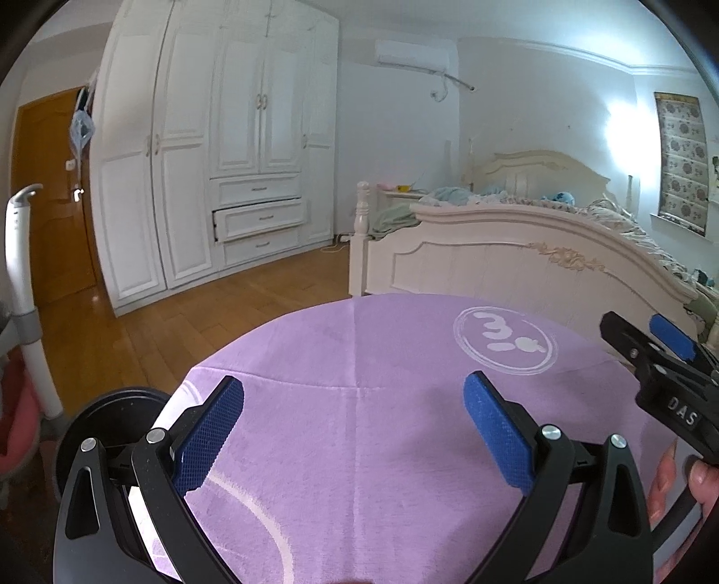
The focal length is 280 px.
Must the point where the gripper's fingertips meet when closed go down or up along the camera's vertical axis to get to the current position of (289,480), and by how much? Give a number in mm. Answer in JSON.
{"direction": "down", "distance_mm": 94}

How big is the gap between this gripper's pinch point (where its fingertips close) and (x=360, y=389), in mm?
136

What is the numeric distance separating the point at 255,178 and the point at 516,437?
229.3 centimetres

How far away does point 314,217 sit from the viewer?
2595mm

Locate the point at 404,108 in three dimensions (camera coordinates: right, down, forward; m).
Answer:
(0.564, -2.094, 2.453)

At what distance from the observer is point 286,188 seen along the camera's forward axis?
223.3 cm

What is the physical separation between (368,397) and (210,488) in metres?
0.16

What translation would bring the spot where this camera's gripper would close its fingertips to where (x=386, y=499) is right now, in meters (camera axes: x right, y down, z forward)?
(0.023, 0.102, 0.023)

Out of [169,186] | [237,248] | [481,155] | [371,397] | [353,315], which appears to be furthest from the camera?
[481,155]

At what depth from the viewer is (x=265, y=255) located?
2260 mm

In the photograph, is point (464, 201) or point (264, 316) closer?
point (464, 201)

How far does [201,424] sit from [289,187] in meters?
2.46

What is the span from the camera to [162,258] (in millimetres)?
1542

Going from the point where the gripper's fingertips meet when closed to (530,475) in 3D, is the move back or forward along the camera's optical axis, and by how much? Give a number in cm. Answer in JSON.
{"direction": "back", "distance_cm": 7.9}

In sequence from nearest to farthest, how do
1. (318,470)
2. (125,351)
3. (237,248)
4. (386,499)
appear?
(386,499)
(318,470)
(125,351)
(237,248)

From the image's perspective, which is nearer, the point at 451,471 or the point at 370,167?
the point at 451,471

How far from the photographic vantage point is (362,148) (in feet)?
8.52

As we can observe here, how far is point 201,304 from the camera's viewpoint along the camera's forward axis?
156.0 centimetres

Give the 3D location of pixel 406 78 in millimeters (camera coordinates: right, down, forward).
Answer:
(596, -2449, 2288)

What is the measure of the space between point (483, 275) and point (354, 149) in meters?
2.20

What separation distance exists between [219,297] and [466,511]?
1.80 meters

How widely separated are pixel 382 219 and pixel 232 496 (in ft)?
4.12

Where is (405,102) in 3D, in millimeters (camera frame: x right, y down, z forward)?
(575, -2155, 2422)

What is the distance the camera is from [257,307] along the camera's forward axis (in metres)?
1.56

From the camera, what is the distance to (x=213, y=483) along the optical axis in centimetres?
14.6

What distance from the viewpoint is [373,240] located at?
4.300 feet

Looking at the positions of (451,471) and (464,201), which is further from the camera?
(464,201)
